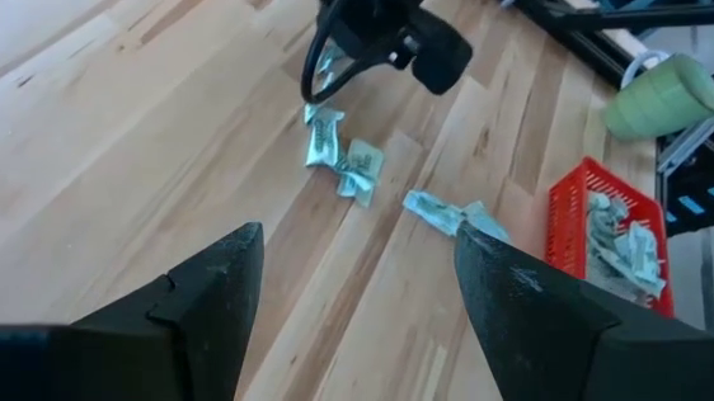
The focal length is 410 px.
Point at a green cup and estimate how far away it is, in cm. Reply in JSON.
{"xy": [671, 97], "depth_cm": 50.0}
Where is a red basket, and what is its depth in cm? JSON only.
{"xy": [588, 178], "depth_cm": 44.4}
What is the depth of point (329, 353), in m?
0.301
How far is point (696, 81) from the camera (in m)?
0.509
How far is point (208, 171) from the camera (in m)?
0.322
